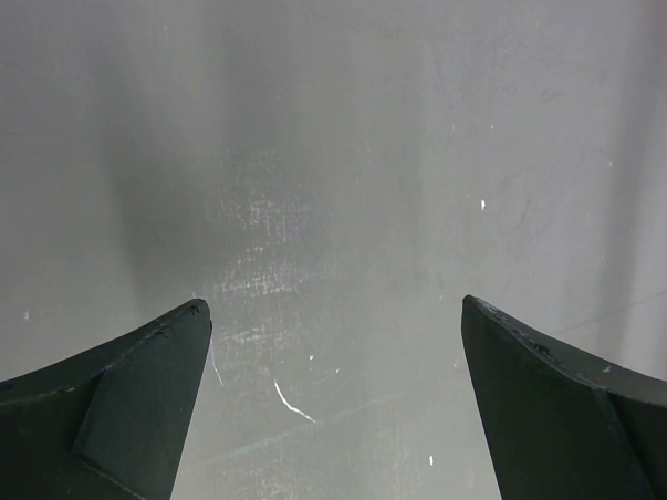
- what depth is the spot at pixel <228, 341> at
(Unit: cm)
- The spot at pixel <228, 341> sits about 21.0 centimeters away.
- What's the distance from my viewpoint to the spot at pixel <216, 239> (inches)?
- Roughly 7.8 inches from the viewpoint.
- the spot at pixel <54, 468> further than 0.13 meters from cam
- no
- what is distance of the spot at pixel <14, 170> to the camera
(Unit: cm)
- Maybe 15.4 centimeters.
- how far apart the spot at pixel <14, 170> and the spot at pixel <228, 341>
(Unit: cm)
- Approximately 11.2 centimeters.
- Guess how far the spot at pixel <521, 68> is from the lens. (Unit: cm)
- It's 29.4 centimeters away.
